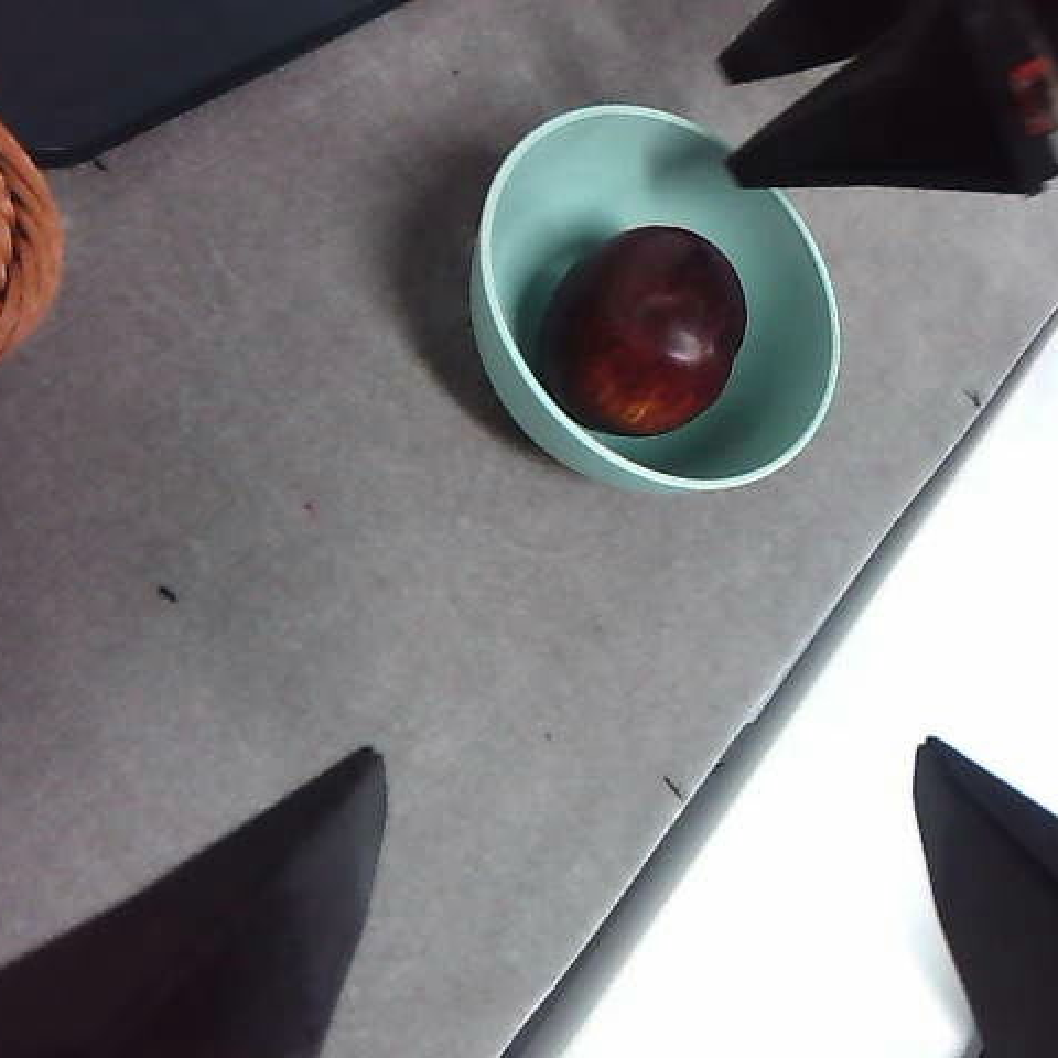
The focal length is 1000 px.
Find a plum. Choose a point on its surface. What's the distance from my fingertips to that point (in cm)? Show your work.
Where the fingertips would meet: at (661, 770), depth ≈ 12.3 cm
Plum: at (646, 333), depth ≈ 28.9 cm
Forward = object depth - fingertip depth = 28.9 - 12.3 = 16.6 cm
Right of the fingertips ≈ -0.3 cm
Down from the fingertips ≈ -8.6 cm
Total distance = √(forward² + right² + down²) = √(16.6² + (-0.3)² + (-8.6)²) = 18.7 cm
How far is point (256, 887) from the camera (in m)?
0.089
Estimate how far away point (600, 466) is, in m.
0.285
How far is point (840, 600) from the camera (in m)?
0.377
